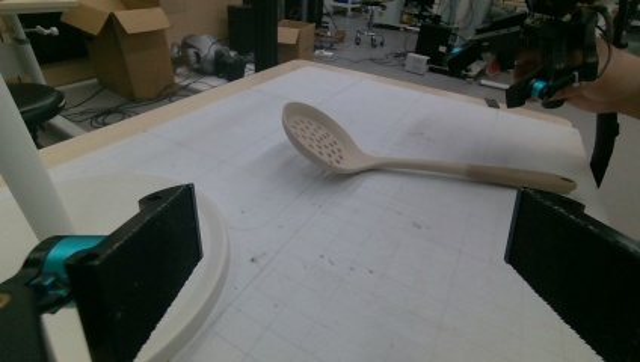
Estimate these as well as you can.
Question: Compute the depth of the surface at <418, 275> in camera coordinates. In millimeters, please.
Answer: The surface at <418, 275> has a depth from the camera of 248 millimeters.

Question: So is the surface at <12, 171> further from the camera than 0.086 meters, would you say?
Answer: yes

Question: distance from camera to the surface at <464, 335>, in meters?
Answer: Seen from the camera, the surface at <464, 335> lies at a depth of 0.210 meters.

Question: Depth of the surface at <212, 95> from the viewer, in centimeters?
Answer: Looking through the camera, the surface at <212, 95> is about 52.8 centimeters away.

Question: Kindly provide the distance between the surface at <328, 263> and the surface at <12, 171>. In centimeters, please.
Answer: In the real scene, the surface at <328, 263> and the surface at <12, 171> are separated by 20.1 centimeters, point to point.

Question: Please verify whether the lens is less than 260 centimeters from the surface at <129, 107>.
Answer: yes

